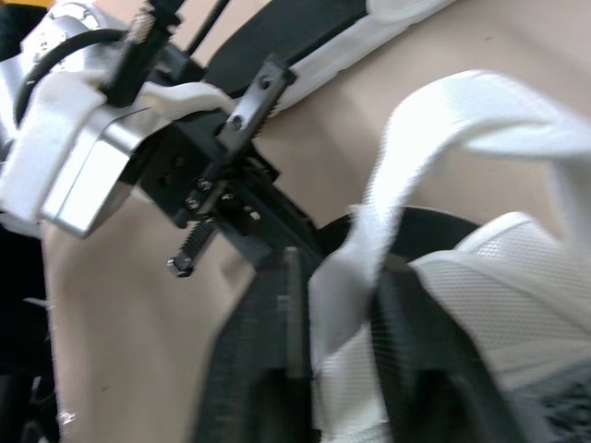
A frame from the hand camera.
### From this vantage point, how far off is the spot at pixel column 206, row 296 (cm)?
Estimated at 22.5cm.

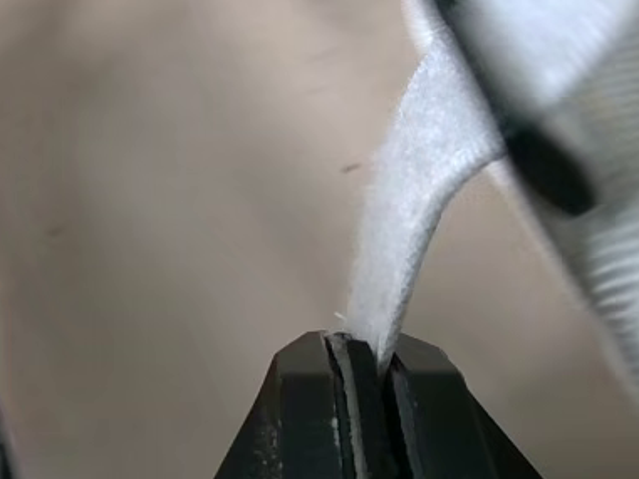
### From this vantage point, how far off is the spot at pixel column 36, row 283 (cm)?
Estimated at 20.1cm.

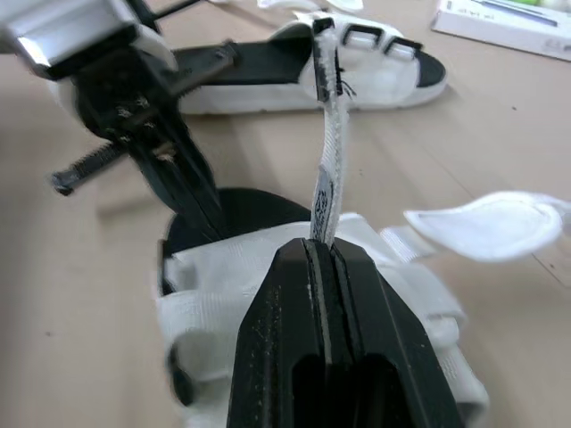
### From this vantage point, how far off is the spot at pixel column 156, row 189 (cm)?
Estimated at 17.3cm.

